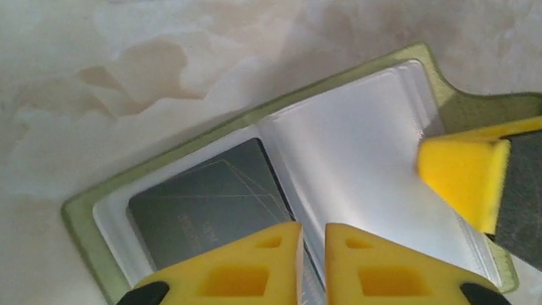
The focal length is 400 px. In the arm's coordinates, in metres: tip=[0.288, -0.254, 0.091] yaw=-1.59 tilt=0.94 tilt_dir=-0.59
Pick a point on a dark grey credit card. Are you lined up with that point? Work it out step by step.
Dark grey credit card: at (224, 199)
Spot straight below the gripper: (200, 231)
Offset right in the picture: about 0.009 m
Offset up in the picture: about 0.011 m
Picture right, in the arm's axes = (cos(yaw), sin(yaw)) = (cos(-1.59), sin(-1.59)) = (-0.019, -1.000)
Picture up, in the arm's axes = (-sin(yaw), cos(yaw)) = (1.000, -0.019)
Move = offset right * picture right + offset up * picture up = 0.009 * (-0.019, -1.000) + 0.011 * (1.000, -0.019) = (0.011, -0.009) m
New position = tip + move = (0.288, -0.254) + (0.011, -0.009) = (0.299, -0.263) m
Distance to move = sqrt(0.011^2 + (-0.009)^2) = 0.014 m
Lined up (within 0.02 m)? 0.014 < 0.02, so yes
